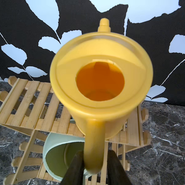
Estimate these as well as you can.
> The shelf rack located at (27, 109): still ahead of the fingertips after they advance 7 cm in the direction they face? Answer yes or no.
yes
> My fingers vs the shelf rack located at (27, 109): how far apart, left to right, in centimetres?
left: 14.1 cm
